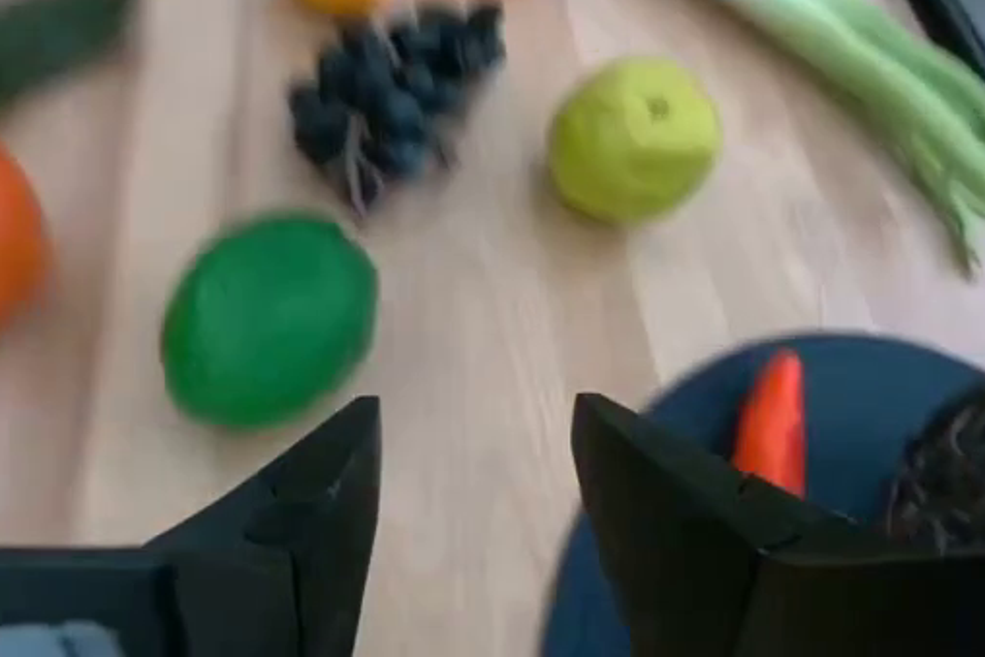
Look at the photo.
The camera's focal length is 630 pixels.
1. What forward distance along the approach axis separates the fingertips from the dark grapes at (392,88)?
around 18 cm
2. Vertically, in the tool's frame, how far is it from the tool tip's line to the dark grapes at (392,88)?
up by 5 cm
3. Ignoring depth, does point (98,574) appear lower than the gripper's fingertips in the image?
yes
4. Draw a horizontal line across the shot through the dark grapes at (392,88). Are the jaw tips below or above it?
below
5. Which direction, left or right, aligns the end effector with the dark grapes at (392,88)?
left
